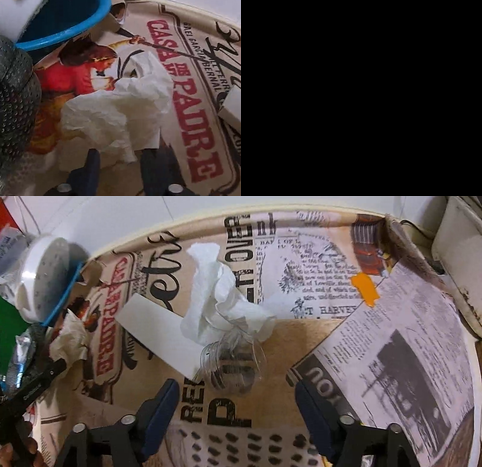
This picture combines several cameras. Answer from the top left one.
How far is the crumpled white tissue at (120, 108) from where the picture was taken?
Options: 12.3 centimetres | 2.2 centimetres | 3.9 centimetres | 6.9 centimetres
12.3 centimetres
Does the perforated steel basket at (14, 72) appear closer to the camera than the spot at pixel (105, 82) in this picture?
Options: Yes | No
Yes
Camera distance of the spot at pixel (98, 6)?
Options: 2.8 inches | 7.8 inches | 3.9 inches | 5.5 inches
7.8 inches
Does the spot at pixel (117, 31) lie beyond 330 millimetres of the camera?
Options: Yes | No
No
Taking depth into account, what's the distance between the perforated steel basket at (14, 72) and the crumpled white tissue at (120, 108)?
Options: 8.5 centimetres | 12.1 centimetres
8.5 centimetres
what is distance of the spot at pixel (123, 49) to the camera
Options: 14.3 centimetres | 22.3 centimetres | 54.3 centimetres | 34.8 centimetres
22.3 centimetres
